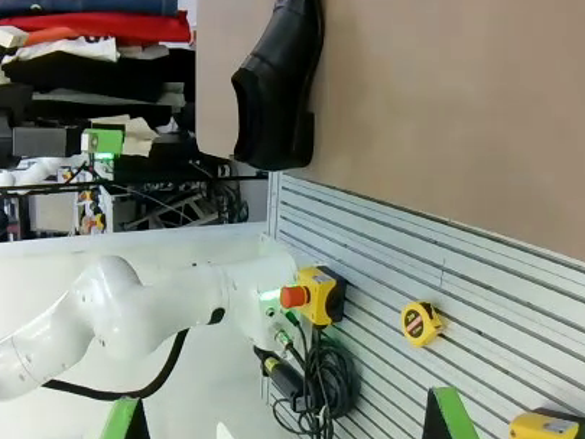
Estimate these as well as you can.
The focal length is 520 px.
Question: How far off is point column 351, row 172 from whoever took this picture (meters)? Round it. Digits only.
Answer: 0.6

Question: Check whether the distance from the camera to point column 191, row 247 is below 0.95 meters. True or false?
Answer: false

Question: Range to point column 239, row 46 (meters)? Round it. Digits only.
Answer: 0.9

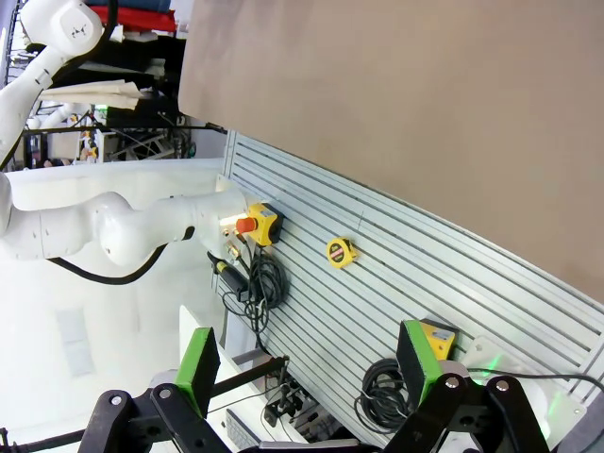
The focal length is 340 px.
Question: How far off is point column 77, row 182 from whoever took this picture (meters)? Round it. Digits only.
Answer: 1.5

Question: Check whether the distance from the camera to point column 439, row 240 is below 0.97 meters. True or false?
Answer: true

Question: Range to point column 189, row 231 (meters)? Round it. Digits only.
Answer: 0.8

